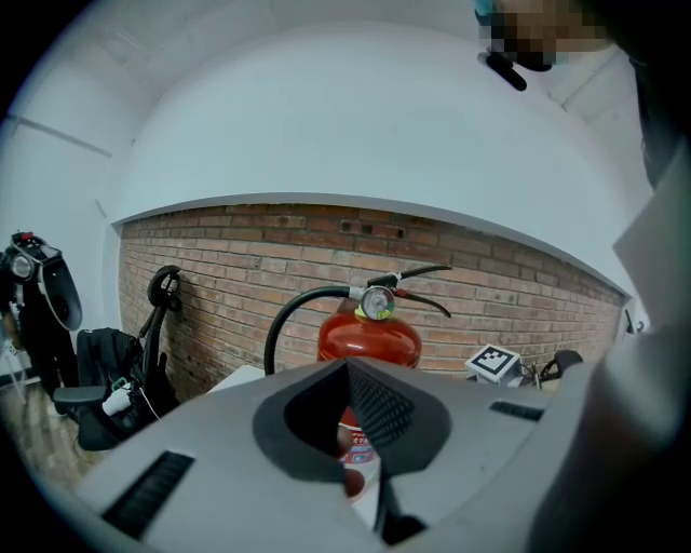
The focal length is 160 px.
- distance from camera to the extinguisher @ x=370, y=335?
- 16 cm
- camera to the spot at x=251, y=239 distance pls
- 62 cm
- How far off is the spot at x=354, y=146 from whoever took this picture?
- 41 cm
- Distance of the spot at x=389, y=211 from the lens?
- 51 cm
